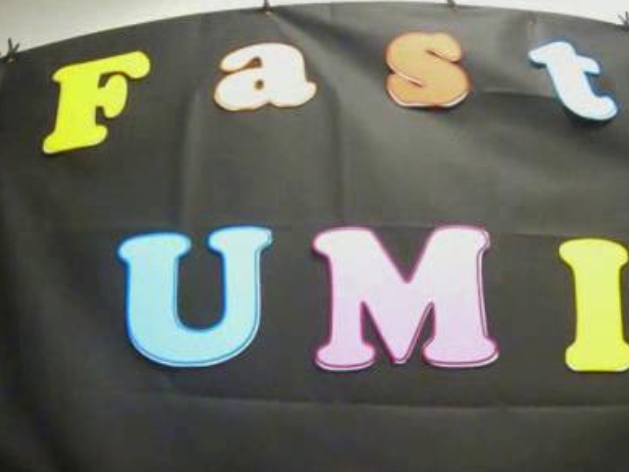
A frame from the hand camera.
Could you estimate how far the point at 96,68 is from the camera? 1.46 m
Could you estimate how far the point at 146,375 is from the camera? 1.02 m
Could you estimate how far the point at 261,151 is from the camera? 1.28 m
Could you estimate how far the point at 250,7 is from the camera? 1.61 m
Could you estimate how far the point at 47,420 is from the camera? 0.97 m
